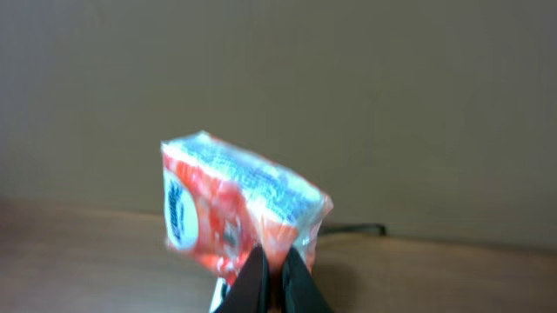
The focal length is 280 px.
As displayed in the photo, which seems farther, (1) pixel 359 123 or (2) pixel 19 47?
(2) pixel 19 47

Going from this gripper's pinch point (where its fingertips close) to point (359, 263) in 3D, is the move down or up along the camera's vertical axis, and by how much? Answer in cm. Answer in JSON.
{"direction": "down", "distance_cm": 9.8}

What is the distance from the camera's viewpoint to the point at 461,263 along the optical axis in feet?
1.047

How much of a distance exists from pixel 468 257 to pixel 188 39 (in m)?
0.387

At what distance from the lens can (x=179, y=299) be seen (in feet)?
1.163

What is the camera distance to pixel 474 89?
231mm

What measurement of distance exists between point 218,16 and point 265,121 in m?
0.112

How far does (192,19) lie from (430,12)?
19.7 cm

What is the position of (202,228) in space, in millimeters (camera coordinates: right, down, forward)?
(-29, 29, 113)

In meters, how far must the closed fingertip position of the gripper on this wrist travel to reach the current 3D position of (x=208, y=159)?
0.044

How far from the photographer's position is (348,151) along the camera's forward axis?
30.7 centimetres

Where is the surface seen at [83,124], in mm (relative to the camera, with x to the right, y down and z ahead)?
(-271, -43, 396)

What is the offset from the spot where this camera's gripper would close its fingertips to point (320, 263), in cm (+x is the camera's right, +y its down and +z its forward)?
(5.7, 10.1, 26.1)

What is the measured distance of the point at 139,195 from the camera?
18.69 inches

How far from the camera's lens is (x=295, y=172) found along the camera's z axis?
1.138 ft

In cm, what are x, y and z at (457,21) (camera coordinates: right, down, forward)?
(13.3, -9.8, 20.5)

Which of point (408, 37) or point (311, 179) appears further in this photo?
point (311, 179)

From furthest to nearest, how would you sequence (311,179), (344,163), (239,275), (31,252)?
(31,252) → (311,179) → (344,163) → (239,275)

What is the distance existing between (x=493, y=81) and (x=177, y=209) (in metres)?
0.253

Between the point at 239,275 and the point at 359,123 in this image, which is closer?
the point at 239,275

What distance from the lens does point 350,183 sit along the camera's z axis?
33.6cm

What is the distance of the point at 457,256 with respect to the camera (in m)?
0.327

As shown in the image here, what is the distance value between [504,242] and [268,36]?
1.160 feet

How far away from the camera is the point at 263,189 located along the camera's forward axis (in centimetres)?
9.5

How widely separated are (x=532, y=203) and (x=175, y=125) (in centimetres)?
40.1

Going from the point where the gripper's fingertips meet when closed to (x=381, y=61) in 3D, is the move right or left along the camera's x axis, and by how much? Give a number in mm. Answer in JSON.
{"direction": "right", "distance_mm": 89}

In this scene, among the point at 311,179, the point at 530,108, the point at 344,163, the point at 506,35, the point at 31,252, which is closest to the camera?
the point at 506,35
